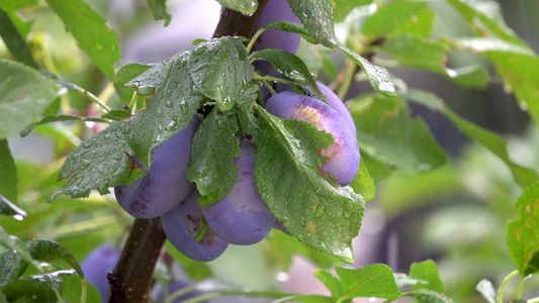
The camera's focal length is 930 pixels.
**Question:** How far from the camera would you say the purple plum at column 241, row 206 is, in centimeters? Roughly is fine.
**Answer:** 39 centimeters

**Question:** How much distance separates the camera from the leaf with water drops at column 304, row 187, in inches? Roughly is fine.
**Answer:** 15 inches

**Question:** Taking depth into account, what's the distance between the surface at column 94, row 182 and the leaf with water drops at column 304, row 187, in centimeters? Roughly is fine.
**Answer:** 8 centimeters

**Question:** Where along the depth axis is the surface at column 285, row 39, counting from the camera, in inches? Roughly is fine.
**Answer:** 17 inches

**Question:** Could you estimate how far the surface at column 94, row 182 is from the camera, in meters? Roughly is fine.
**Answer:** 0.37 meters

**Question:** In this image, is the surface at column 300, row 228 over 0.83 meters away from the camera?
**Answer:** no

